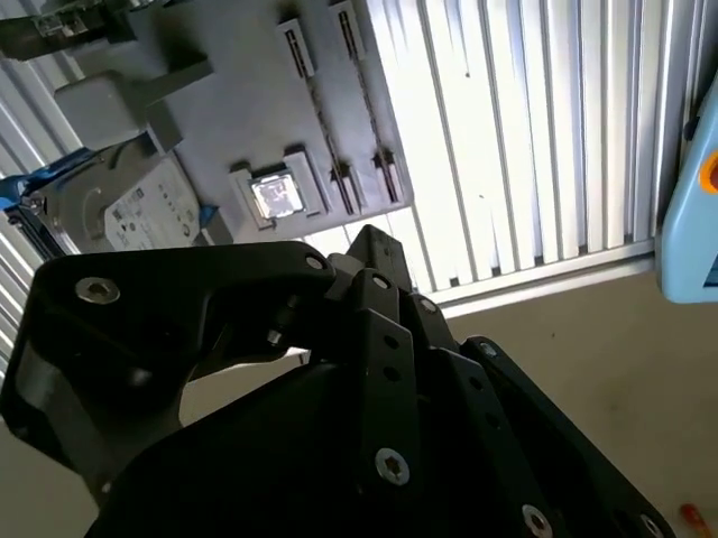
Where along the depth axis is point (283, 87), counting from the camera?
32 centimeters.
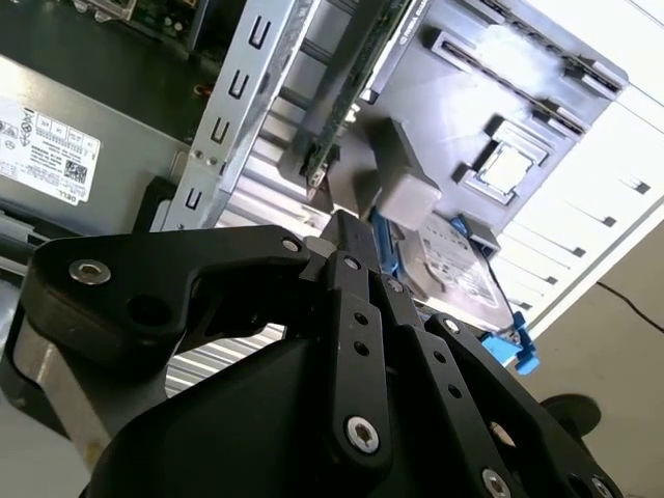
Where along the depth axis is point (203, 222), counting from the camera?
21 centimeters.
